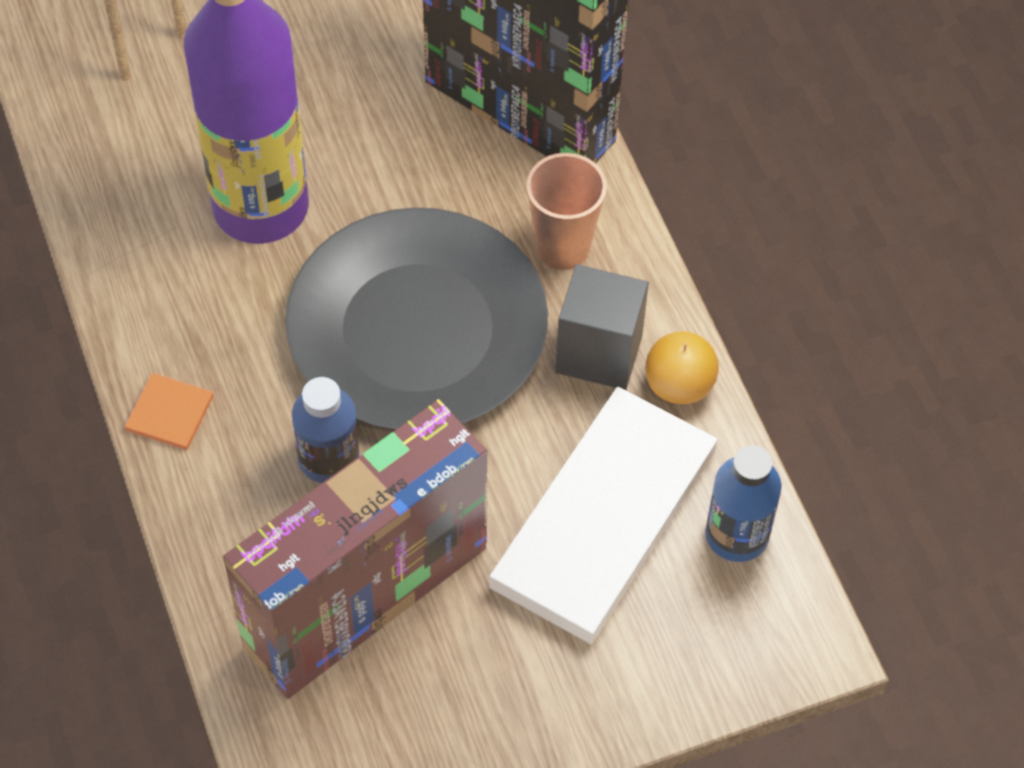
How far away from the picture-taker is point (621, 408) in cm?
194.7

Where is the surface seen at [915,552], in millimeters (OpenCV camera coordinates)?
(492, 205, 2791)

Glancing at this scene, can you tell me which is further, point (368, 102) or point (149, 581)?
point (149, 581)

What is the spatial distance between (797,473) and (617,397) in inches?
36.83

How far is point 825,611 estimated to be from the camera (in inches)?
74.01

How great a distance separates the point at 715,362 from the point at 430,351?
9.80 inches

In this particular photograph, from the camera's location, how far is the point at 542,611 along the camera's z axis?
186.3 centimetres

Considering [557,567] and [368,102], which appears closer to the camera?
[557,567]

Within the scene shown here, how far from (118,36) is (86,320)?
273 millimetres

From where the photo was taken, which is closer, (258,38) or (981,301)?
(258,38)

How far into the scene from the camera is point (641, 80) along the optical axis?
3.15 metres

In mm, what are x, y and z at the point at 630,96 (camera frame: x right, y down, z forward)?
(162, -394, 3136)

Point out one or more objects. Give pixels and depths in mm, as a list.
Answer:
- tile (169, 411): 1959 mm
- box (601, 326): 1909 mm

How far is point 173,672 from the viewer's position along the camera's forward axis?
2.70 m

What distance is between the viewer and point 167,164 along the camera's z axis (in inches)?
82.59

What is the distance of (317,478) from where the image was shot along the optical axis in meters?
1.93

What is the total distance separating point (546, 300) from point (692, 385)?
0.16m

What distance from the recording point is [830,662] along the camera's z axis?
1.86m
